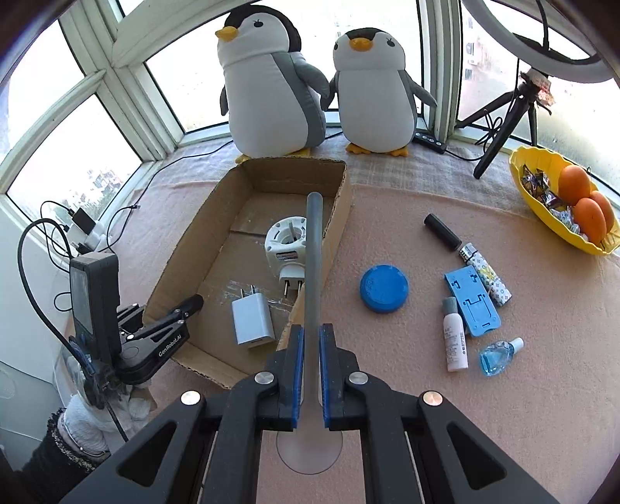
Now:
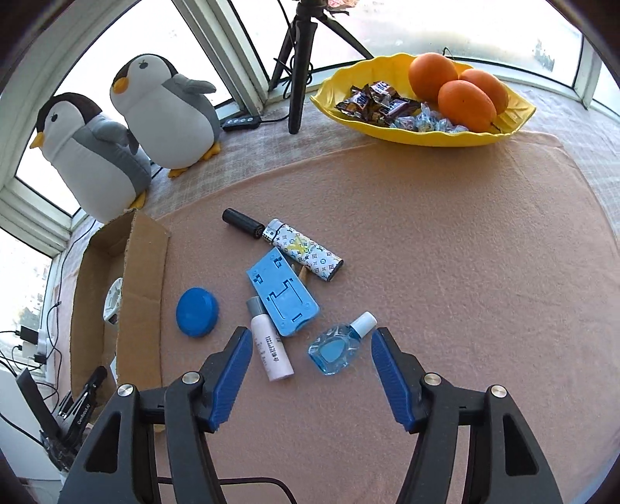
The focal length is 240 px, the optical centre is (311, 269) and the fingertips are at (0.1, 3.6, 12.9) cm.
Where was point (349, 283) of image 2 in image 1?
[509, 314]
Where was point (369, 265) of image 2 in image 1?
[522, 306]
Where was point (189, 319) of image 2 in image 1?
[377, 291]
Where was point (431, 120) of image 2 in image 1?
[571, 222]
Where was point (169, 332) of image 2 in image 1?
[334, 294]
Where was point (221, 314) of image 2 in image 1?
[408, 299]
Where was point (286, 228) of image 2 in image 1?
[479, 255]
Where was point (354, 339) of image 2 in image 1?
[509, 354]
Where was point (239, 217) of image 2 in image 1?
[445, 228]
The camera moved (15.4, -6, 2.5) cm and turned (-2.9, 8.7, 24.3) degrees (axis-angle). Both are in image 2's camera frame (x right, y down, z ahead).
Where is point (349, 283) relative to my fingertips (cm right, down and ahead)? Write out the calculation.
Match in image 1: (509, 314)
Lens distortion: too large to triangulate
Depth ~ 19.8 cm
Right of the camera = (x - centre x) * depth / focal length = (349 - 311) * 19.8 / 240 = 3.1 cm
Down from the camera = (y - centre y) * depth / focal length = (283 - 269) * 19.8 / 240 = 1.2 cm
Offset = (right, down, depth) - fingertips = (3.1, 1.2, 19.8) - (0.1, 3.6, 12.9) = (3.0, -2.4, 6.9) cm
Between the fingers? no
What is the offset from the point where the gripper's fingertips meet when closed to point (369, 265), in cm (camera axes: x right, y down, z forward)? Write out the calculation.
Match in image 1: (522, 306)
Lens distortion: too large to triangulate
Depth ~ 19.9 cm
Right of the camera = (x - centre x) * depth / focal length = (369 - 311) * 19.9 / 240 = 4.8 cm
Down from the camera = (y - centre y) * depth / focal length = (265 - 269) * 19.9 / 240 = -0.3 cm
Offset = (right, down, depth) - fingertips = (4.8, -0.3, 19.9) - (0.1, 3.6, 12.9) = (4.7, -3.9, 7.0) cm
Between the fingers? no
